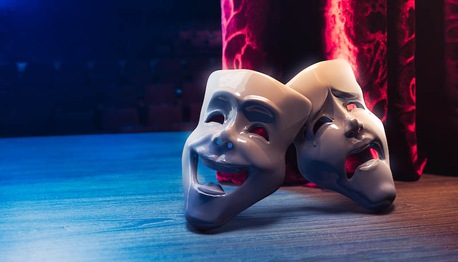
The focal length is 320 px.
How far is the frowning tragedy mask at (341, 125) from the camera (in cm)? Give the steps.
Edge pixels: (338, 58), (365, 208)
Actual size ≈ 37.4 cm
Size in the image = sqrt((365 - 338)^2 + (208 - 58)^2) = 152 px
Distance = focal length * actual size / size in the image = 320 * 37.4 / 152 = 78.7 cm
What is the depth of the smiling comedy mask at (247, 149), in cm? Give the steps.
Edge pixels: (265, 74), (208, 230)
Actual size ≈ 37.2 cm
Size in the image = sqrt((265 - 208)^2 + (230 - 74)^2) = 166 px
Distance = focal length * actual size / size in the image = 320 * 37.2 / 166 = 71.7 cm
